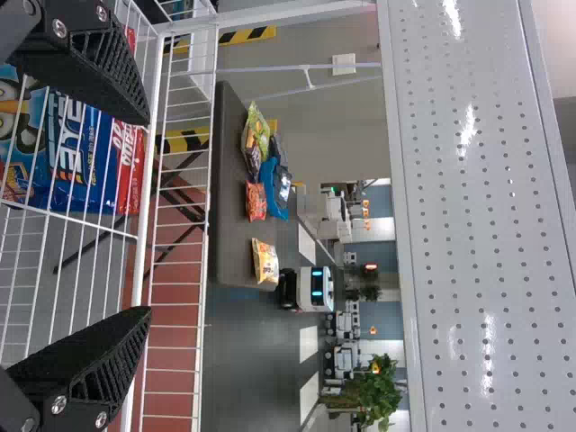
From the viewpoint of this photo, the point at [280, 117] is 1.88 meters away.
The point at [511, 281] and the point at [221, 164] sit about 1.07 meters from each other.
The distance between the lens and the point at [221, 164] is 1.29 meters.
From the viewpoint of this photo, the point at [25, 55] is 0.11 meters away.
